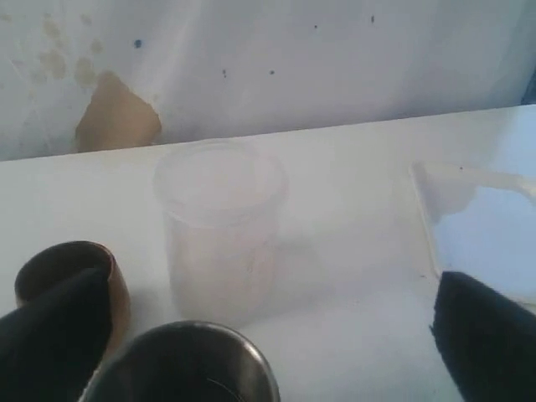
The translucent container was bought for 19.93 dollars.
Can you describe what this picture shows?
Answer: A wrist or gripper camera looks over a white surface with a translucent lidded container, a brown cup, a shiny metal-rimmed vessel and a white-edged item at the right, in front of a stained wall.
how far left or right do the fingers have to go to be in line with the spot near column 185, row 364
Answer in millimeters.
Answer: 49mm left
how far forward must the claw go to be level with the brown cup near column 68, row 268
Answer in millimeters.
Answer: around 193mm
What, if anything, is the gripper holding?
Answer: Nothing
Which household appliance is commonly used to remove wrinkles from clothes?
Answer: An iron
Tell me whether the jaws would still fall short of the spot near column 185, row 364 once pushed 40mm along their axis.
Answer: yes
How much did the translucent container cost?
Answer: 19.93 dollars
